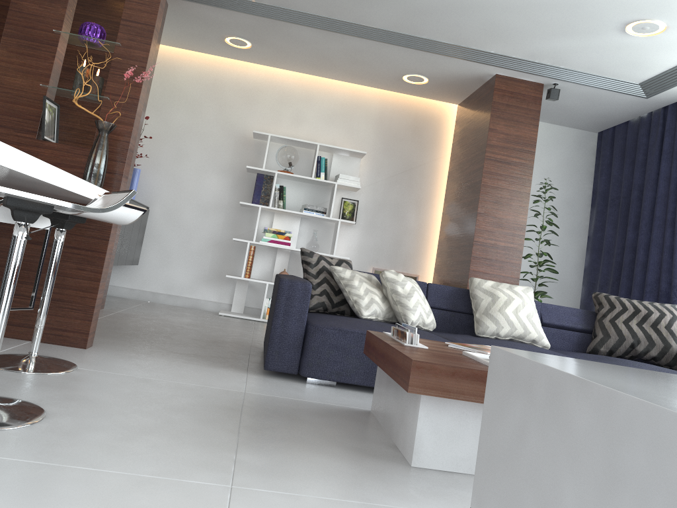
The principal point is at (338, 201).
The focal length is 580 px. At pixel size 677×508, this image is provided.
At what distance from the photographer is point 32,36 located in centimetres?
298

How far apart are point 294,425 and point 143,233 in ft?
13.3

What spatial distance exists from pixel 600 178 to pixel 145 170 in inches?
186

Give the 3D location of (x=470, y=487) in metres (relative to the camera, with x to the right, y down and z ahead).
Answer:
(0.40, 0.85, 1.75)

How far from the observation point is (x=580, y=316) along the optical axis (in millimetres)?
4118

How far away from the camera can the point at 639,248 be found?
5309 mm

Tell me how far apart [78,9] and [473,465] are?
4.03 m

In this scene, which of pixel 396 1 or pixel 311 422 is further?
pixel 396 1

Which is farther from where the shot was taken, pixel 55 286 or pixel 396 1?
pixel 396 1

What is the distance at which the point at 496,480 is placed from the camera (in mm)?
626

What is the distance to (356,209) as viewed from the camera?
609cm

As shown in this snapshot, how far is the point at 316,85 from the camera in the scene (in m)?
6.20

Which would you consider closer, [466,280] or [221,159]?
[466,280]

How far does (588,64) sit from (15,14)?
13.3 ft

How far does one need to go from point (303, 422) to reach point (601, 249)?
4.81m

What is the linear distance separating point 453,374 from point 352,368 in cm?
120

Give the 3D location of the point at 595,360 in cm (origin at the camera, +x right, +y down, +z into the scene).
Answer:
(156, 96, 356)

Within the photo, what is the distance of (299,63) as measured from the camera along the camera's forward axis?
5.81m

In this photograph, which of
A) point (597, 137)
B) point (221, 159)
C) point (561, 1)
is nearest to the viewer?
point (561, 1)

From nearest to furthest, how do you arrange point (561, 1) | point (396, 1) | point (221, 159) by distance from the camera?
point (561, 1) → point (396, 1) → point (221, 159)

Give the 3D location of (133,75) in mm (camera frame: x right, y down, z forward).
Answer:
(-1065, -654, 3029)

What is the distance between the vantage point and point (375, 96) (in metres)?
6.27

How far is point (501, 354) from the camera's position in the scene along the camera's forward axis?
67cm
